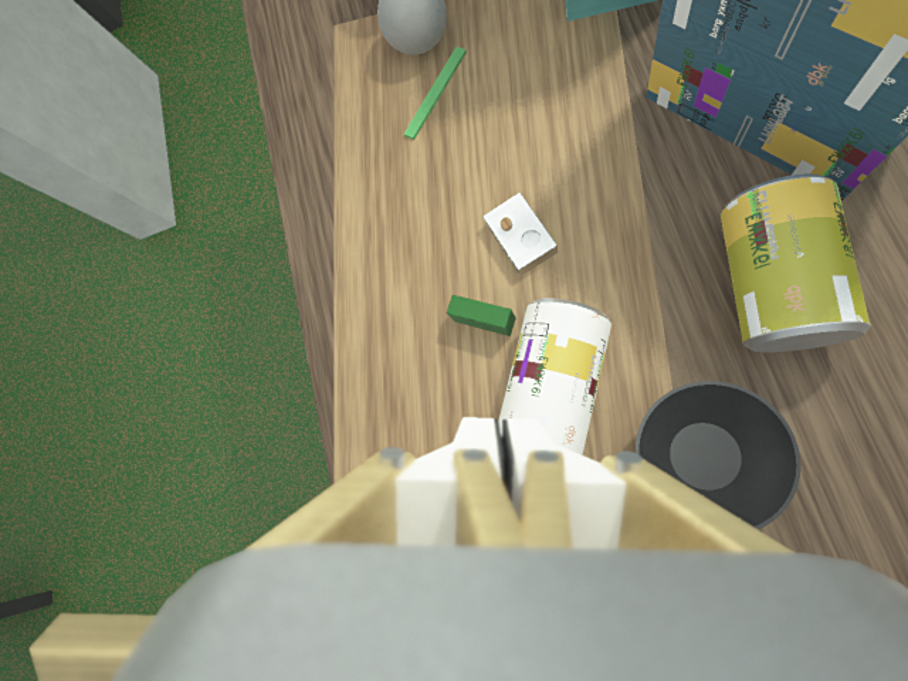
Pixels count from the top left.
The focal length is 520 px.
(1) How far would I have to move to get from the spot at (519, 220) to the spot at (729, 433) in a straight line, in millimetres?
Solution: 237 mm
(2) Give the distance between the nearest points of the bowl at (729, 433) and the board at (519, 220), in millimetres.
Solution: 150 mm
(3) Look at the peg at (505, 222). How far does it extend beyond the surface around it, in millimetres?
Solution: 6 mm
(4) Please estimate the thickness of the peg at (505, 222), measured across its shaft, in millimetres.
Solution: 10 mm
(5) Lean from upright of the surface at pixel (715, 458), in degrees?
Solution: 90°
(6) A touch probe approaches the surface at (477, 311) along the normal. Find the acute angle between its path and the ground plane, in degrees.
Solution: 89°
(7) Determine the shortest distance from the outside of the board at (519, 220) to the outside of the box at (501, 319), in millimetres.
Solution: 38 mm
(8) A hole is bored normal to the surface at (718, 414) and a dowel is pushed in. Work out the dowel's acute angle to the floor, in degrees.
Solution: 42°
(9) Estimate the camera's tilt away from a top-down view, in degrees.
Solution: 19°
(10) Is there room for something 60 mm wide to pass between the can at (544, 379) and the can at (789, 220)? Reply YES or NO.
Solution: YES
